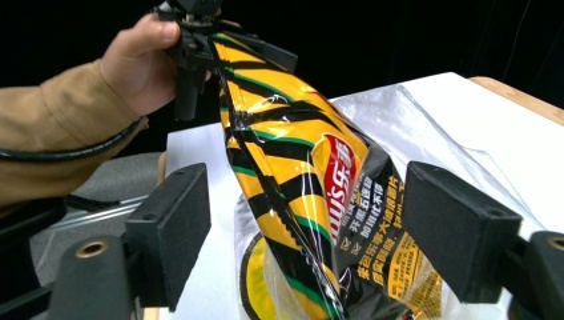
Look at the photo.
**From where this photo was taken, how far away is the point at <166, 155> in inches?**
15.9

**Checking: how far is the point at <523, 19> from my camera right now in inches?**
43.0

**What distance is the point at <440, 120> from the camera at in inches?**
15.9

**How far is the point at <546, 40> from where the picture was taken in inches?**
44.0

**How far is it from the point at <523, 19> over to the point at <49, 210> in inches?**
60.1

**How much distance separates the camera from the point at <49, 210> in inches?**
12.9

